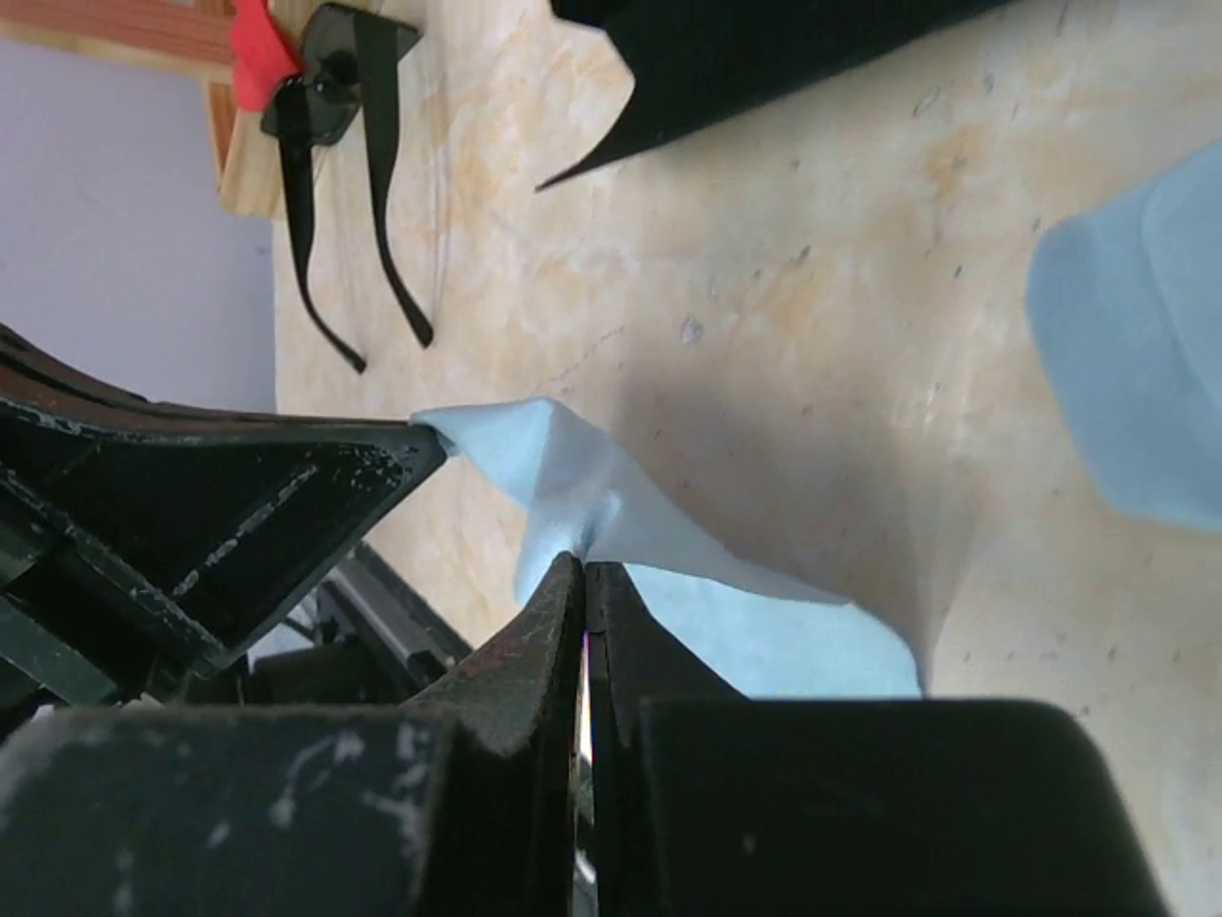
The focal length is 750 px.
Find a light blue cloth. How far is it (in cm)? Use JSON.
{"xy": [1127, 277], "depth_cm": 12.7}
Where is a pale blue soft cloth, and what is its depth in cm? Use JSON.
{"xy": [774, 635], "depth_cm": 19.4}
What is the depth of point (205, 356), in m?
0.637
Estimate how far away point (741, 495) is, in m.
0.207
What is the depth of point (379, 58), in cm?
33.2
